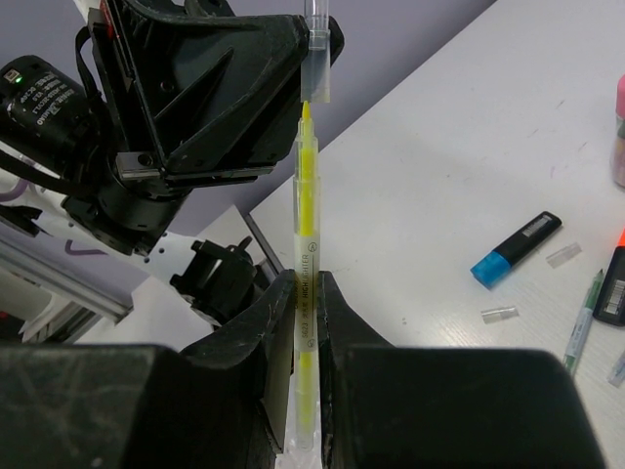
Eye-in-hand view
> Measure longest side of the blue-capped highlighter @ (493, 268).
Roughly 4.2 inches
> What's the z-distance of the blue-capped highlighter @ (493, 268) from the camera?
Roughly 15.9 inches
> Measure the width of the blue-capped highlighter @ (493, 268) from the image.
Roughly 1.0 inches
